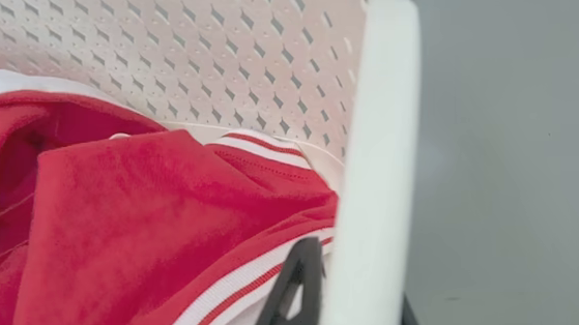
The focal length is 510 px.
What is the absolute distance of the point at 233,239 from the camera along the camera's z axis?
18.4cm

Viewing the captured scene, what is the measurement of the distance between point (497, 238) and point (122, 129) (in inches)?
6.76

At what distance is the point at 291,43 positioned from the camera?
166 mm

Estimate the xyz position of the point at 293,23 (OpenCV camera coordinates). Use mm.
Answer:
(1, -43, 158)

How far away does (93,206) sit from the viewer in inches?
6.77

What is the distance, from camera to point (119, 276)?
0.168 metres

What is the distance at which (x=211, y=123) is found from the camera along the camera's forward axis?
22.0 centimetres

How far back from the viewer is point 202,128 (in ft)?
0.730

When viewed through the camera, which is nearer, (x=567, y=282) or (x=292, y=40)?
(x=292, y=40)

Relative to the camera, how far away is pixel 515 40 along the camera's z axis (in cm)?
26.1

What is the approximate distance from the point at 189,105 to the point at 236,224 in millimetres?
59

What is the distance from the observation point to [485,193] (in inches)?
9.39

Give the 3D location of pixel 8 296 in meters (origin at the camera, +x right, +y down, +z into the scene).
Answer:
(-0.094, 0.045, 0.176)

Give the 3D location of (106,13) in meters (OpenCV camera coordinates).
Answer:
(-0.066, -0.054, 0.190)

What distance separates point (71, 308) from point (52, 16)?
0.360ft

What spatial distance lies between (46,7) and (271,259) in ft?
0.414

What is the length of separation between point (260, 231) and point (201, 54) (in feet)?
0.225

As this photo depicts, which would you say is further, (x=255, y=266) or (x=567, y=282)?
(x=567, y=282)

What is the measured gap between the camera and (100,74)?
0.218m

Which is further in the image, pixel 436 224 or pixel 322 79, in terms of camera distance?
pixel 436 224

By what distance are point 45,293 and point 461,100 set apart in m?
0.203
